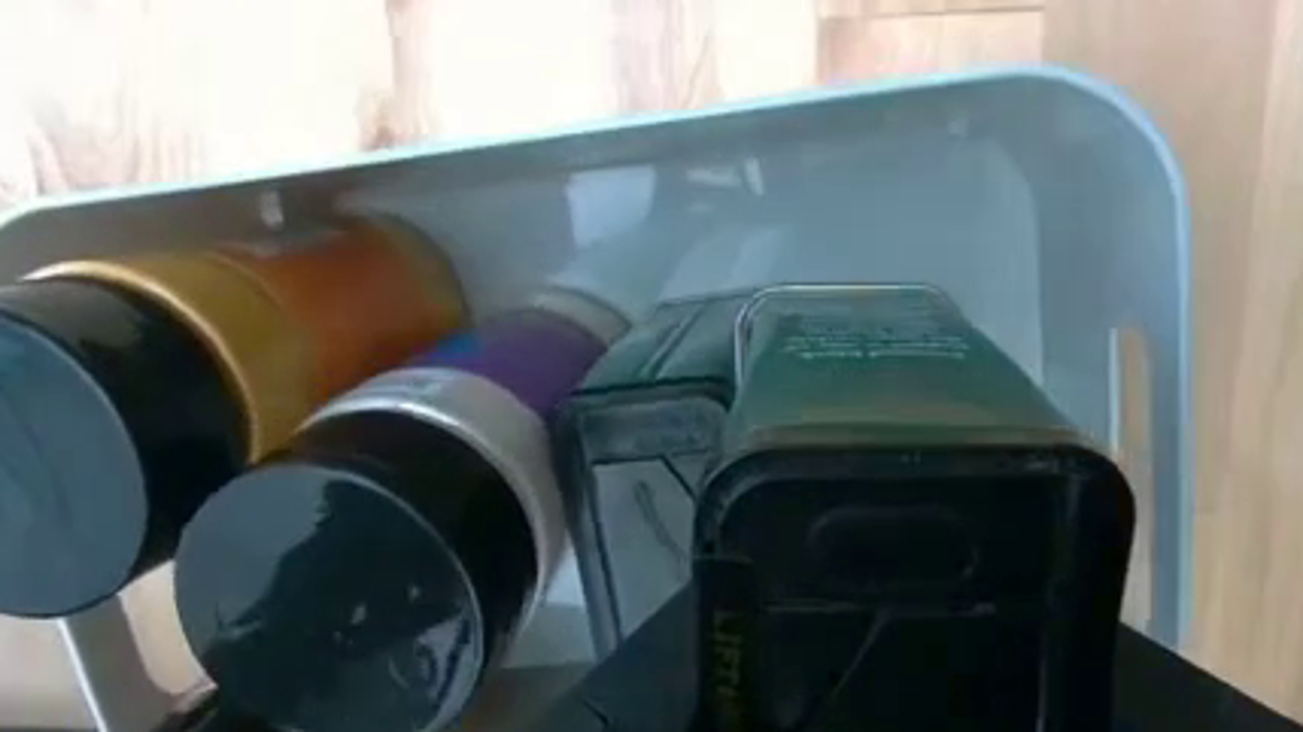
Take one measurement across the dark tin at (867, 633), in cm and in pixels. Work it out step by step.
True size ≈ 3.1 cm
Edges: (703, 633), (1113, 633)
Size in pixels = 1113 - 703 = 410 px
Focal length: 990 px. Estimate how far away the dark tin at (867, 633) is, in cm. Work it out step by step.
Distance from the camera = focal length · true size / size in pixels = 990 · 3.1 / 410 = 7.5 cm
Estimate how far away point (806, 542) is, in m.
0.07
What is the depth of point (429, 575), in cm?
13.0
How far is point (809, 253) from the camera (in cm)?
22.0
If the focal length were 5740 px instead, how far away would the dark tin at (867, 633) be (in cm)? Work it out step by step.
Distance from the camera = focal length · true size / size in pixels = 5740 · 3.1 / 410 = 43.4 cm
